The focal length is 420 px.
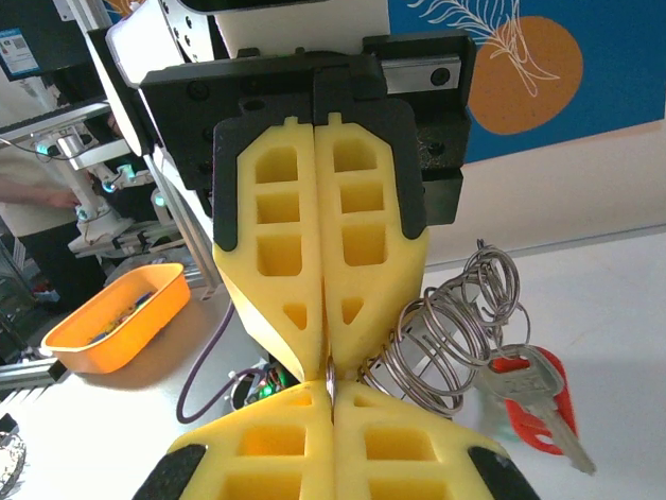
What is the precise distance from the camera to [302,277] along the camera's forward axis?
0.092 meters

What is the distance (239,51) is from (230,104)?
0.073 ft

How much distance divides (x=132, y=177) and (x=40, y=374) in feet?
2.091

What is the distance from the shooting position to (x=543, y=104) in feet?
2.034

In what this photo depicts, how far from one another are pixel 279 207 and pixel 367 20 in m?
0.068

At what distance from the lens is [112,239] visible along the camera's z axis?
123.0 centimetres

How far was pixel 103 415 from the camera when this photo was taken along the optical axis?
22.64 inches

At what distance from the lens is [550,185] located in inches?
26.77

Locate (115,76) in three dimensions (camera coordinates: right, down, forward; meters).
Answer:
(-0.207, -0.164, 0.390)

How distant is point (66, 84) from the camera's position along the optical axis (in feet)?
2.626

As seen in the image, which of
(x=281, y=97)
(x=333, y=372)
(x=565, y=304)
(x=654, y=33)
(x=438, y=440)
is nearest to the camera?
(x=438, y=440)

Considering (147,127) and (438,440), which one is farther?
(147,127)

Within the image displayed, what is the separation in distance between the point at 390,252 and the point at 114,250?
131.8 cm

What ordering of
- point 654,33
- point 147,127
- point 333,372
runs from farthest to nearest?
point 654,33 > point 147,127 > point 333,372

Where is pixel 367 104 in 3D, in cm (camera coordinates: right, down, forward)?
(0.9, -3.8, 10.8)

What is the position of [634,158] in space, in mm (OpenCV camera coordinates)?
(469, -142, 644)

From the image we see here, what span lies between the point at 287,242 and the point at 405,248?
0.088 ft

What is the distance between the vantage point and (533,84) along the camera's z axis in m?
0.608

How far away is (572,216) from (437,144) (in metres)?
0.670

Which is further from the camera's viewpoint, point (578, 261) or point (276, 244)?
point (578, 261)

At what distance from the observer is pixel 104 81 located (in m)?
0.403

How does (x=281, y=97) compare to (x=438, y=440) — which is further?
(x=281, y=97)

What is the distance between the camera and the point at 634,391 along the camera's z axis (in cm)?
39.1
